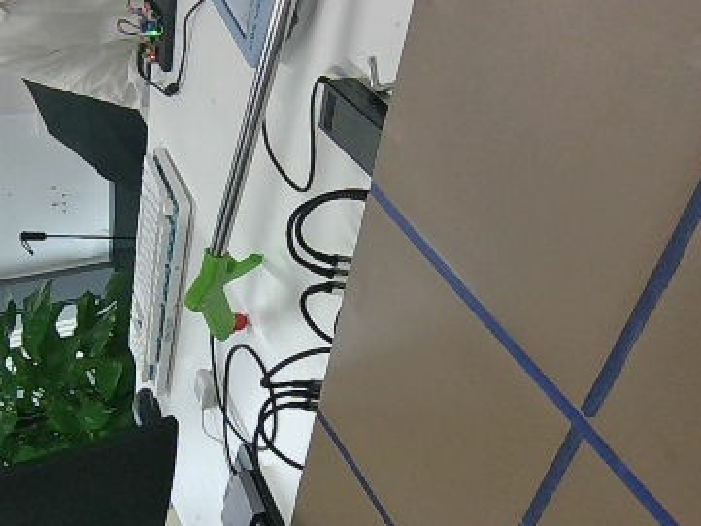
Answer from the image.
(1) Which one is more in the foreground, point <199, 134> or point <457, 365>?
Solution: Closer: point <457, 365>
(2) Which one is more in the foreground, point <354, 299> or point <263, 160>?
Solution: Closer: point <354, 299>
(3) Which one is more in the foreground, point <391, 156> or point <220, 391>?
Solution: Closer: point <391, 156>
